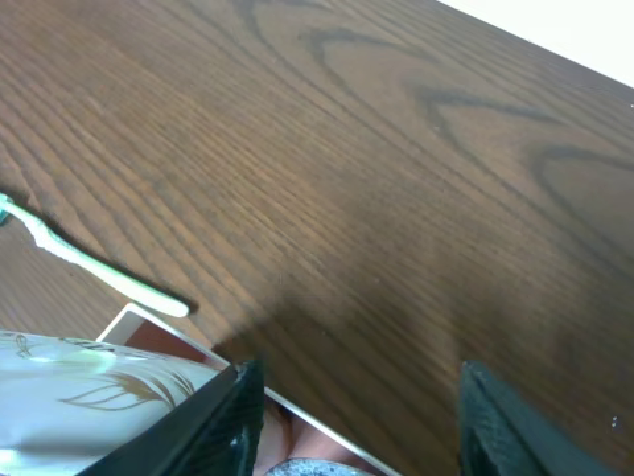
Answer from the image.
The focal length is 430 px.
does the spot at (35, 68) sit further than 0.9 m away from the lens
=> No.
does the spot at (581, 296) sit further than 0.4 m away from the lens
=> No.
does the spot at (28, 105) sit further than 0.7 m away from the lens
=> No.
does the spot at (472, 172) sit further than 0.16 m away from the lens
=> Yes.
does the spot at (362, 169) sit further than 0.1 m away from the lens
=> Yes.
does the spot at (448, 327) sit further than 0.1 m away from the lens
=> Yes.
Roughly how far is the spot at (472, 172) from the spot at (28, 105) in the actual scene?
=> 0.349 m.
